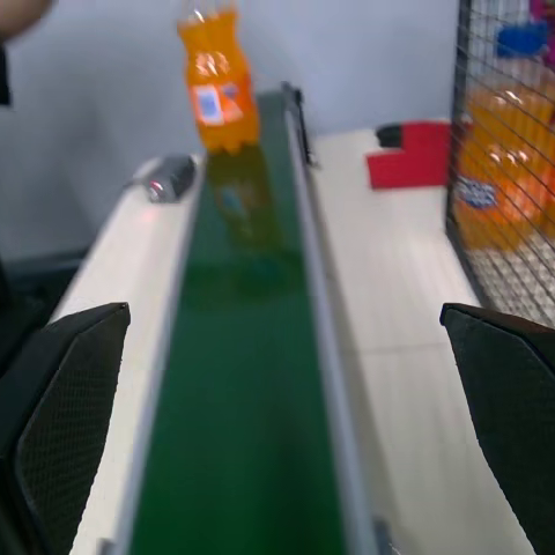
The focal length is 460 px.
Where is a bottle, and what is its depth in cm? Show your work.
Pixel: (216, 80)
Endpoints: (189, 86), (250, 76)
Span in the image = sqrt((250 - 189)^2 + (86 - 76)^2) = 62 px
Real span ≈ 6.3 cm
Distance from the camera = focal length * real span / span in the image = 460 * 6.3 / 62 = 46.7 cm
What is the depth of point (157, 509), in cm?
17.3
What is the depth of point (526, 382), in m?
0.07
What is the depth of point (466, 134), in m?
0.32
